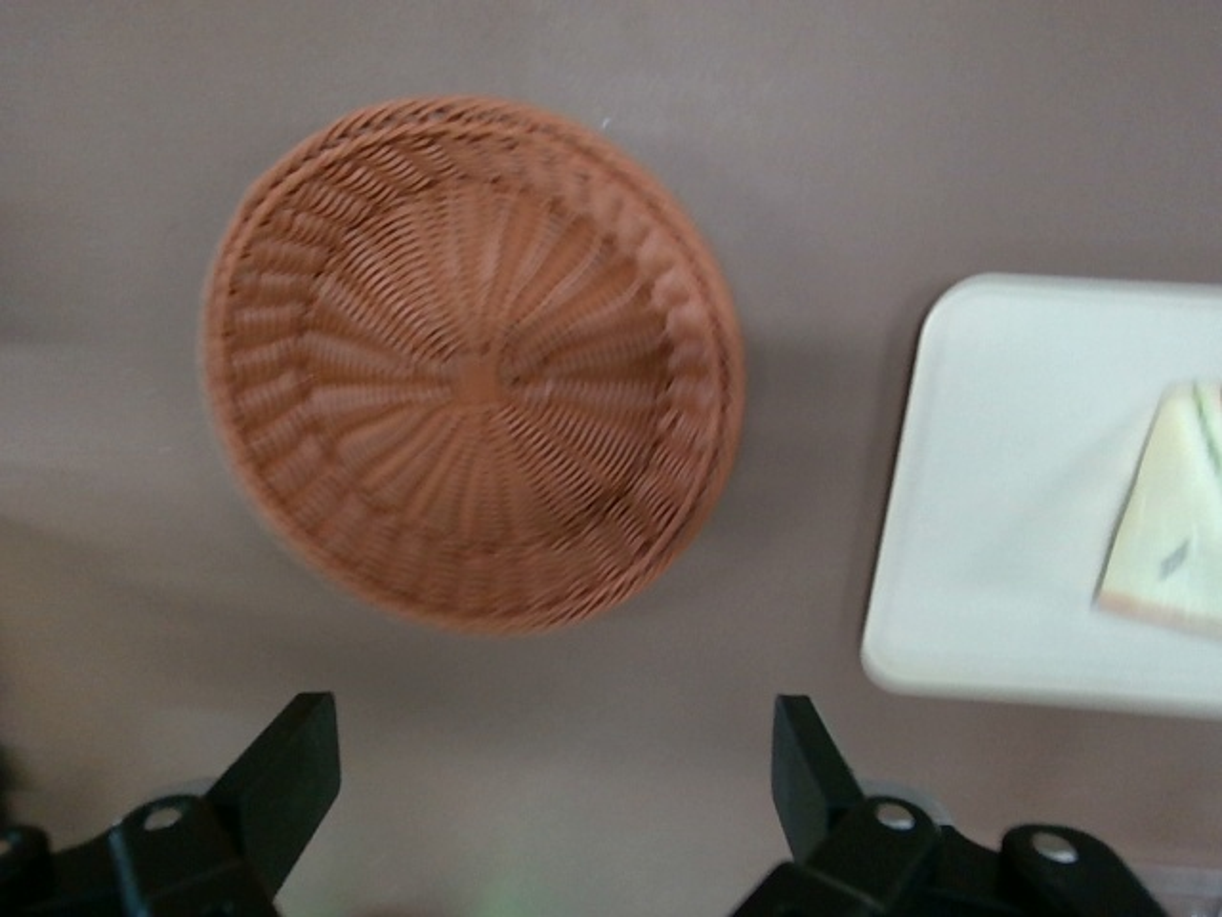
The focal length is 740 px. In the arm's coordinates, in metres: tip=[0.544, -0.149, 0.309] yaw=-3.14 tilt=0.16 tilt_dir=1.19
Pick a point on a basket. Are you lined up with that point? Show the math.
Basket: at (468, 362)
Spot straight below the gripper: (621, 405)
Offset right in the image ~ -0.091 m
Offset up in the image ~ 0.026 m
Image right, in the arm's axes = (cos(yaw), sin(yaw)) = (cos(-3.14), sin(-3.14)) = (-1.000, -0.002)
Image up, in the arm's axes = (-sin(yaw), cos(yaw)) = (0.002, -1.000)
Move = offset right * image right + offset up * image up = -0.091 * (-1.000, -0.002) + 0.026 * (0.002, -1.000) = (0.091, -0.026) m
Goal = tip + move = (0.544, -0.149) + (0.091, -0.026) = (0.635, -0.175) m
Length of the move = sqrt(0.091**2 + (-0.026)**2) = 0.095 m
Lined up (within 0.02 m)? 0.095 >= 0.02, so no
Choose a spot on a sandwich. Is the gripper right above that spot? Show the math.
Sandwich: at (1171, 518)
Spot straight below the gripper: (621, 405)
Offset right in the image ~ 0.331 m
Offset up in the image ~ -0.070 m
Image right, in the arm's axes = (cos(yaw), sin(yaw)) = (cos(-3.14), sin(-3.14)) = (-1.000, -0.002)
Image up, in the arm's axes = (-sin(yaw), cos(yaw)) = (0.002, -1.000)
Move = offset right * image right + offset up * image up = 0.331 * (-1.000, -0.002) + (-0.070) * (0.002, -1.000) = (-0.331, 0.069) m
Goal = tip + move = (0.544, -0.149) + (-0.331, 0.069) = (0.213, -0.080) m
Length of the move = sqrt((-0.331)**2 + 0.069**2) = 0.338 m
Lined up (within 0.02 m)? 0.338 >= 0.02, so no
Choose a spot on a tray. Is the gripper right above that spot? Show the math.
Tray: at (1011, 476)
Spot straight below the gripper: (621, 405)
Offset right in the image ~ 0.236 m
Offset up in the image ~ -0.045 m
Image right, in the arm's axes = (cos(yaw), sin(yaw)) = (cos(-3.14), sin(-3.14)) = (-1.000, -0.002)
Image up, in the arm's axes = (-sin(yaw), cos(yaw)) = (0.002, -1.000)
Move = offset right * image right + offset up * image up = 0.236 * (-1.000, -0.002) + (-0.045) * (0.002, -1.000) = (-0.236, 0.045) m
Goal = tip + move = (0.544, -0.149) + (-0.236, 0.045) = (0.308, -0.104) m
Length of the move = sqrt((-0.236)**2 + 0.045**2) = 0.240 m
Lined up (within 0.02 m)? 0.240 >= 0.02, so no
